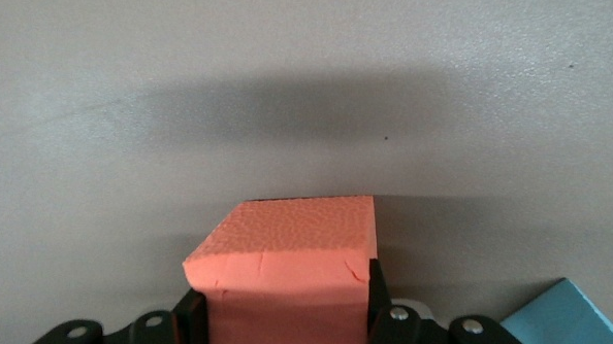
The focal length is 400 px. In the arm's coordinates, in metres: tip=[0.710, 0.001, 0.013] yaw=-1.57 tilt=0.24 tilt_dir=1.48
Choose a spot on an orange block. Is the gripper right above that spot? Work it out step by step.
Orange block: pixel (280, 271)
Spot straight below the gripper: (294, 276)
Offset right in the picture ≈ 0.009 m, after correcting for the viewing angle (in raw pixels, the point is left of the landing spot)
Offset up in the picture ≈ 0.023 m
Picture right, in the arm's axes = (cos(yaw), sin(yaw)) = (cos(-1.57), sin(-1.57)) = (0.001, -1.000)
Picture up, in the arm's axes = (-sin(yaw), cos(yaw)) = (1.000, 0.001)
Move = offset right × picture right + offset up × picture up = 0.009 × (0.001, -1.000) + 0.023 × (1.000, 0.001) = (0.023, -0.009) m
Target = tip + move = (0.710, 0.001) + (0.023, -0.009) = (0.733, -0.008) m
Distance to move = √(0.023² + (-0.009)²) = 0.025 m
Lined up (within 0.02 m)? 0.025 ≥ 0.02, so no
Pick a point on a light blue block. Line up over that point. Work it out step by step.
Light blue block: pixel (559, 325)
Spot straight below the gripper: (294, 276)
Offset right in the picture ≈ 0.098 m
Offset up in the picture ≈ -0.007 m
Picture right, in the arm's axes = (cos(yaw), sin(yaw)) = (cos(-1.57), sin(-1.57)) = (0.001, -1.000)
Picture up, in the arm's axes = (-sin(yaw), cos(yaw)) = (1.000, 0.001)
Move = offset right × picture right + offset up × picture up = 0.098 × (0.001, -1.000) + (-0.007) × (1.000, 0.001) = (-0.007, -0.098) m
Target = tip + move = (0.710, 0.001) + (-0.007, -0.098) = (0.703, -0.097) m
Distance to move = √((-0.007)² + (-0.098)²) = 0.098 m
Lined up before moving (within 0.02 m)? 0.098 ≥ 0.02, so no
